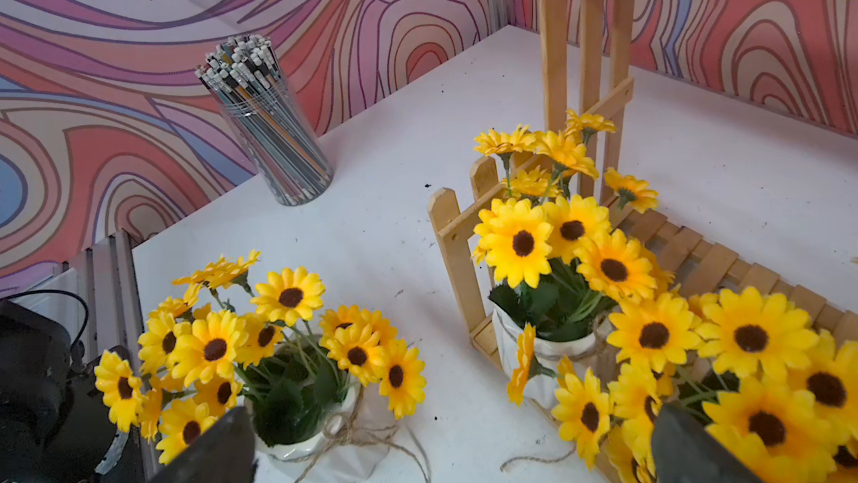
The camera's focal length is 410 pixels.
From the fingertips, how would one move along the gripper's axes to arrive at the glazed sunflower pot at (348, 464)? Use centimetres. Roughly is fine.
Shift 8 centimetres to the left, 20 centimetres down and 11 centimetres forward.
